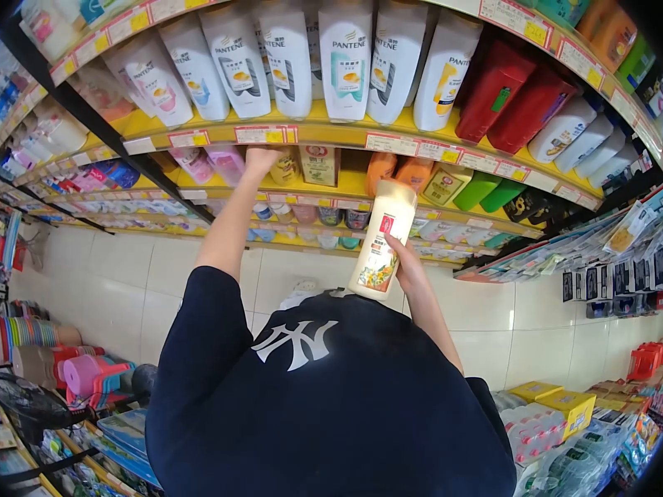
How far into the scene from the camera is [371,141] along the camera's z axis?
15.28 inches

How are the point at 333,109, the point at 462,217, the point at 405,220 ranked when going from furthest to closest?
the point at 462,217, the point at 405,220, the point at 333,109

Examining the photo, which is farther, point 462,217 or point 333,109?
point 462,217

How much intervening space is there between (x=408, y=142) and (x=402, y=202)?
0.110 meters

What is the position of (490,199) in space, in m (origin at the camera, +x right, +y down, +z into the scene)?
(0.431, -0.134, 0.580)

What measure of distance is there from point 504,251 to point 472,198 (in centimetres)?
45.4

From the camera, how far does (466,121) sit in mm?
332

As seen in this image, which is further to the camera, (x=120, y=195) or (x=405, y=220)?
(x=120, y=195)

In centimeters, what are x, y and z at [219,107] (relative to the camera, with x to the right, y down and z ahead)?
(-18.5, -24.0, 34.9)

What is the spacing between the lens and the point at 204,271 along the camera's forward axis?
28.4 centimetres

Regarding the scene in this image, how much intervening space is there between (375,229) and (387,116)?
19.7 cm

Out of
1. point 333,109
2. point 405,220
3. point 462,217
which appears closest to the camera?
point 333,109

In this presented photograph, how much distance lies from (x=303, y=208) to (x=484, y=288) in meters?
1.240

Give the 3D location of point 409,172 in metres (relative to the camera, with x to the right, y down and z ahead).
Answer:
(0.166, -0.161, 0.502)

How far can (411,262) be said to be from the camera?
0.417 meters

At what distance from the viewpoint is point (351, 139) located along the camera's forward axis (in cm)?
39.9

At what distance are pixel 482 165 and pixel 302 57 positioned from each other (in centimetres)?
34.4

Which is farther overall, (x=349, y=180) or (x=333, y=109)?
(x=349, y=180)

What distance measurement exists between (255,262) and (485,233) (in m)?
1.152

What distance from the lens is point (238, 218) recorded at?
0.369 m

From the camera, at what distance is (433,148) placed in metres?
0.378

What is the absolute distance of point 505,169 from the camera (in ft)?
1.232

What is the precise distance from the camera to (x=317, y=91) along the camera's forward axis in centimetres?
35.8
